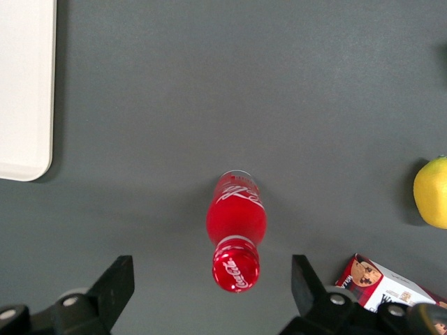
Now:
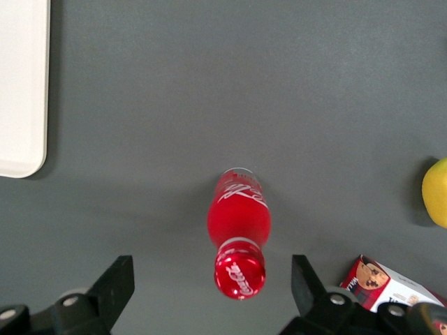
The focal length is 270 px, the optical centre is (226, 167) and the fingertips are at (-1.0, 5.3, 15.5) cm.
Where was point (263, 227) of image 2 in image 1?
[259, 226]
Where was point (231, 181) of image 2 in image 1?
[229, 183]
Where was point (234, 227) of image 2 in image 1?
[231, 226]
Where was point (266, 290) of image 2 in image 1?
[264, 288]
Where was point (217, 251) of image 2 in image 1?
[215, 248]
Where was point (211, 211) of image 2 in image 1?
[209, 212]
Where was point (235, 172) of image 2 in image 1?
[233, 174]
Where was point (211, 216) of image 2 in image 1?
[209, 216]
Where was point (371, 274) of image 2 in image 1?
[365, 272]
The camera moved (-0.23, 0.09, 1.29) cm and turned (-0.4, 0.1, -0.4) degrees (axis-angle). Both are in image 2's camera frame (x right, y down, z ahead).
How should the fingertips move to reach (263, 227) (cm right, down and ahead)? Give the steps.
Match in image 1: (259, 226)
Lens distortion: small
With the camera's turn undone = (259, 226) rotated by (0.4, -0.1, 0.4) degrees = (258, 224)
Parallax in x = 258 - 263 = -5 px, too small to triangulate
Depth by eye ≈ 19.8 cm
Right of the camera = (x - centre x) × depth / focal length = (263 - 226) × 19.8 / 270 = 2.7 cm
Down from the camera = (y - centre y) × depth / focal length = (227 - 167) × 19.8 / 270 = 4.4 cm
From the fingertips = (right, down, depth) - fingertips = (2.7, 4.4, 19.8) - (-1.0, 5.3, 15.5) = (3.7, -0.9, 4.3) cm
Is that point where the fingertips would close? no
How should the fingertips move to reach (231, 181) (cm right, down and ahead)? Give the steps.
Match in image 1: (229, 183)
Lens distortion: small
With the camera's turn undone = (229, 183) rotated by (0.4, -0.1, 0.4) degrees = (228, 181)
Parallax in x = 228 - 231 = -3 px, too small to triangulate
Depth by eye ≈ 25.7 cm
Right of the camera = (x - centre x) × depth / focal length = (231 - 226) × 25.7 / 270 = 0.5 cm
Down from the camera = (y - centre y) × depth / focal length = (181 - 167) × 25.7 / 270 = 1.3 cm
From the fingertips = (right, down, depth) - fingertips = (0.5, 1.3, 25.7) - (-1.0, 5.3, 15.5) = (1.5, -4.0, 10.2) cm
Is that point where the fingertips would close? no
